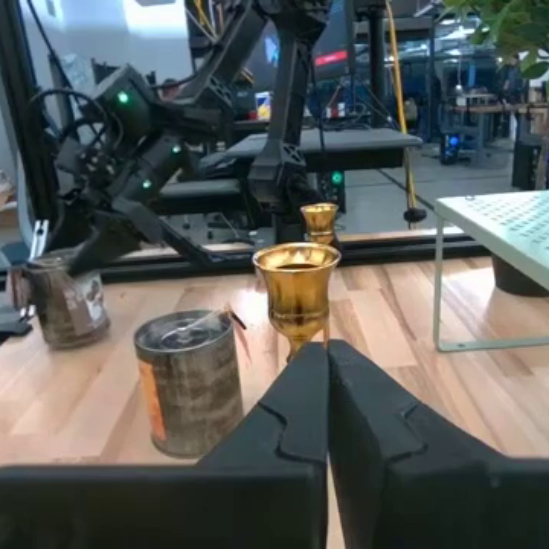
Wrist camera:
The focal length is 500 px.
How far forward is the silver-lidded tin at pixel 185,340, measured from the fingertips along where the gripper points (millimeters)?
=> 217 mm
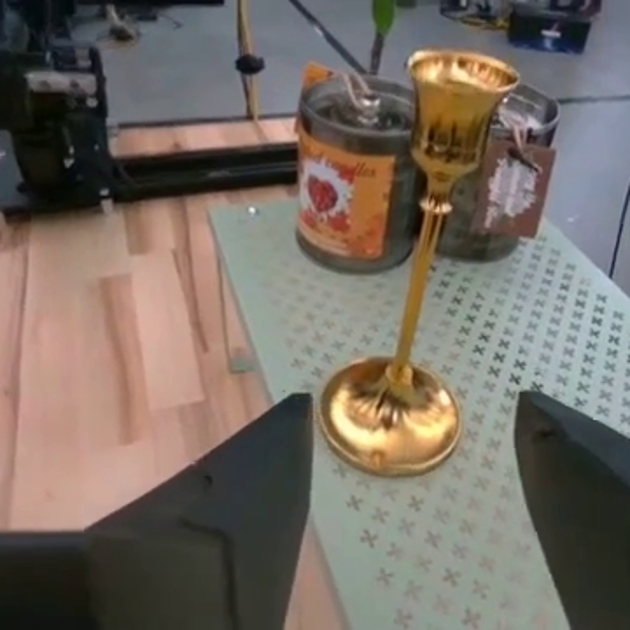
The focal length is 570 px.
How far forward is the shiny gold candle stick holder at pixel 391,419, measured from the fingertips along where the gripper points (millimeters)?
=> 123 mm
